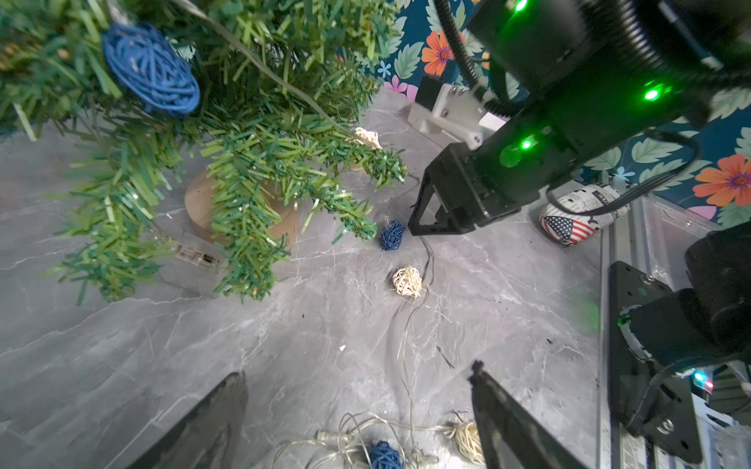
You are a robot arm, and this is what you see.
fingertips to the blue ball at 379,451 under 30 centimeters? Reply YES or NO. YES
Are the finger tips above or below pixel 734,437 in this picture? above
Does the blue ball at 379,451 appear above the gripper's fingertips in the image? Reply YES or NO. NO
